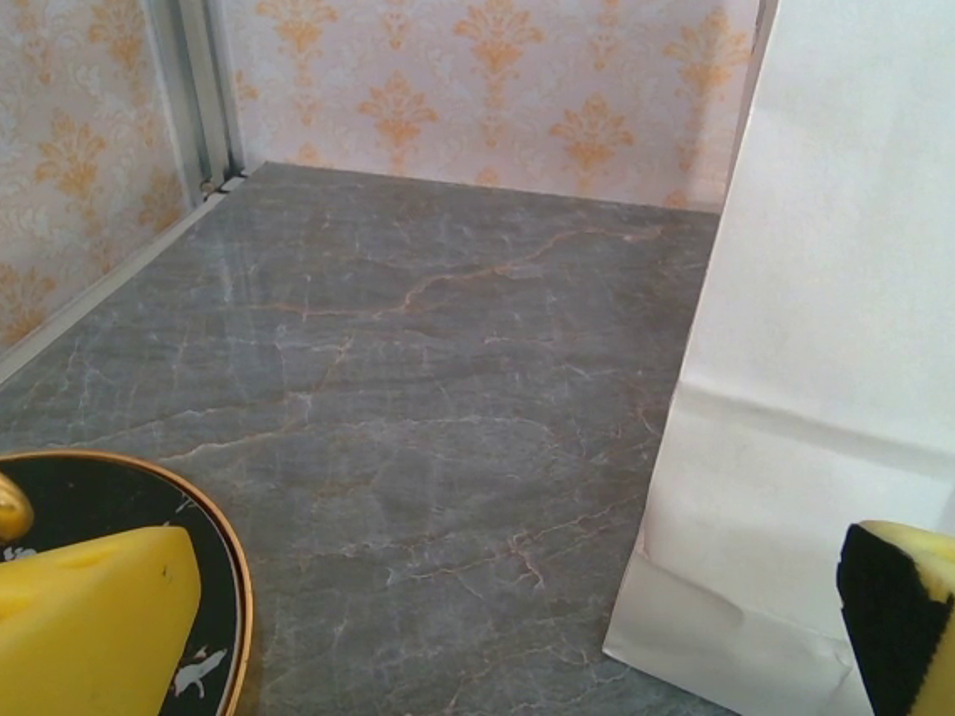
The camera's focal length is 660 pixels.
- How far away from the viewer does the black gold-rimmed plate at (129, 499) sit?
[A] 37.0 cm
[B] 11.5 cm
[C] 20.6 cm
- C
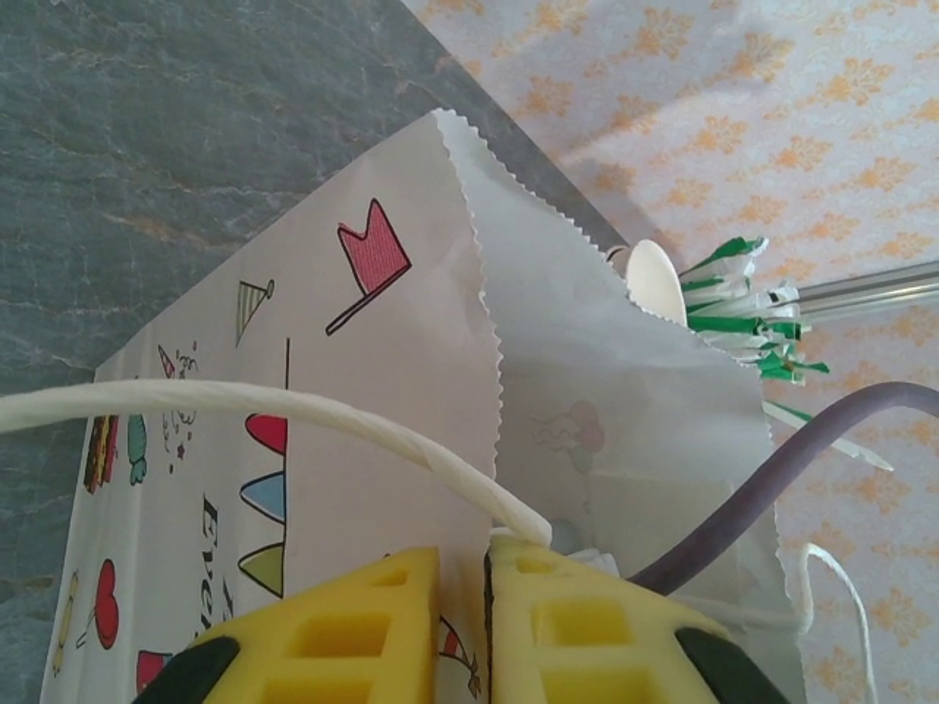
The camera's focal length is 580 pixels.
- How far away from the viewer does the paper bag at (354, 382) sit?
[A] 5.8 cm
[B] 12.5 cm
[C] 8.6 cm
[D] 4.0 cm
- B
